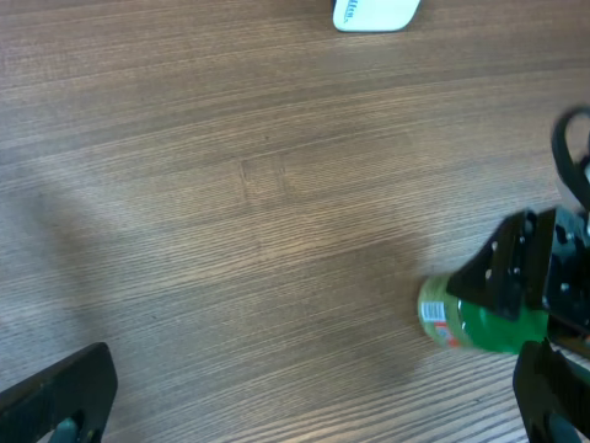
Prompt: is the spot at (504, 347) nearer to camera compared to the spot at (110, 334)
Answer yes or no.
Response: Yes.

Prompt: How much farther away does the spot at (484, 86) sit than the spot at (306, 247) (centimetres)?
Response: ~7.5 cm.

Prompt: how far away is the spot at (577, 154) from the spot at (75, 400)
Give it in centimetres.
Response: ~51.1 cm.

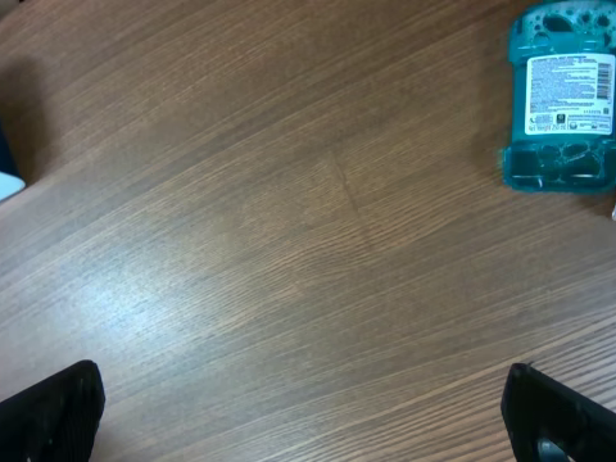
Prompt: how far away is the spot at (3, 390) from the spot at (80, 126)
Give it in centimetres.
Response: ~28.5 cm.

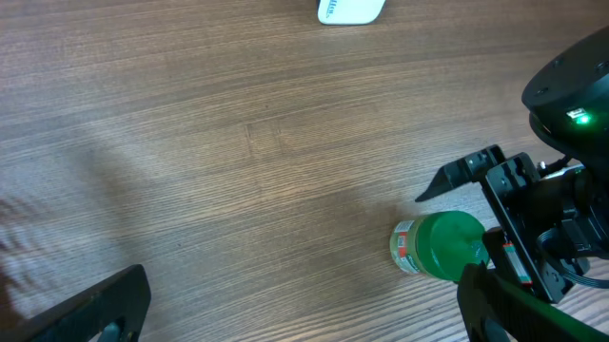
Prompt: how far away is the spot at (552, 28) from the spot at (337, 287)
Give it in centimetres.
Response: ~55.5 cm.

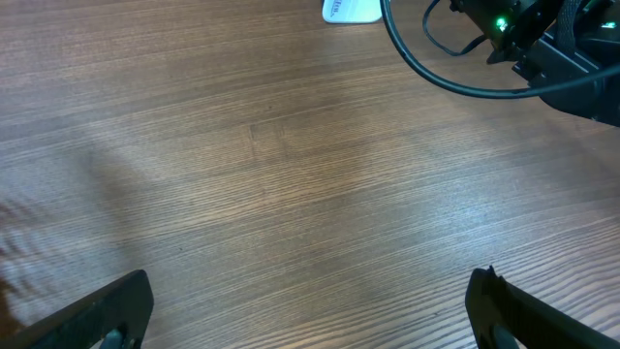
Prompt: how far away is the spot at (187, 125) from the spot at (541, 181)
Give it in centimetres.
Response: ~46.5 cm.

